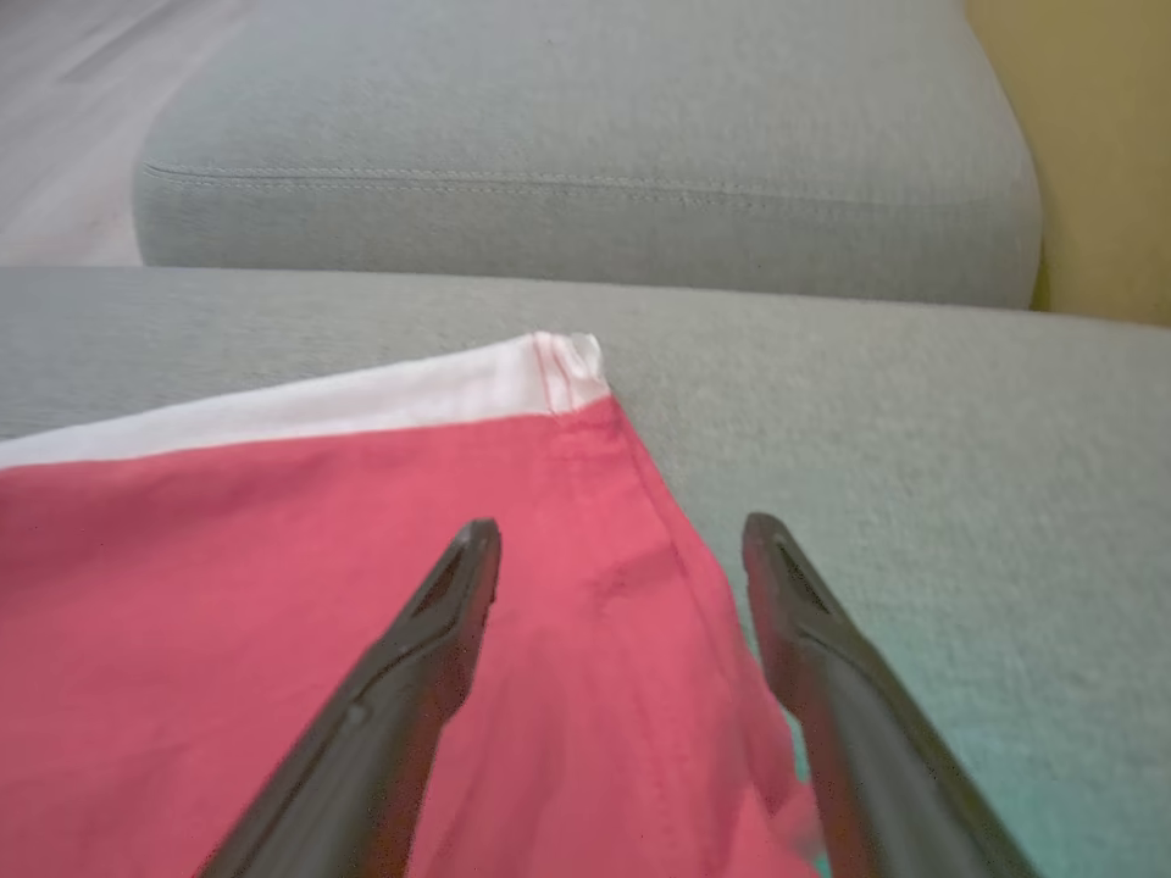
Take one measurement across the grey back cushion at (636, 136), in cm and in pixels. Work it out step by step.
Actual span ≈ 50.9 cm
Edges: (164, 113), (1028, 156)
Span in the image = √((1028 - 164)² + (156 - 113)²) = 865 px
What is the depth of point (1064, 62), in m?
0.348
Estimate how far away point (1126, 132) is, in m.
0.300
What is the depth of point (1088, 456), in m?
0.150
